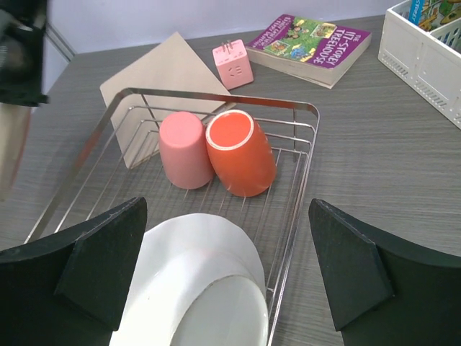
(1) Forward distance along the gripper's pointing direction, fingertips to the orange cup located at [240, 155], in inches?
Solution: 5.4
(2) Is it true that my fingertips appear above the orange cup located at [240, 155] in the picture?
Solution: no
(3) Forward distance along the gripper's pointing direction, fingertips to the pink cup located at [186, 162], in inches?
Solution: 6.2
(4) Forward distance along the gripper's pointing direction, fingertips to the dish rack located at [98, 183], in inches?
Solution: 9.3
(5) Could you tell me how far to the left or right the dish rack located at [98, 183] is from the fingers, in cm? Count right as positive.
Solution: -24.5
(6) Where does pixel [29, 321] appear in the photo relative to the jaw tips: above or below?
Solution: below
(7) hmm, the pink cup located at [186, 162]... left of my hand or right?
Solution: left
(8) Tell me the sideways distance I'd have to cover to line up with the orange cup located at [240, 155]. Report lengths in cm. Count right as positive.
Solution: 1.3
